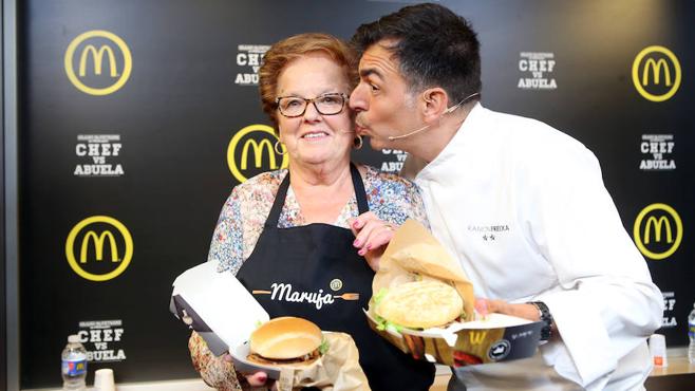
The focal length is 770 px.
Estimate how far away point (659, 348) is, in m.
3.322
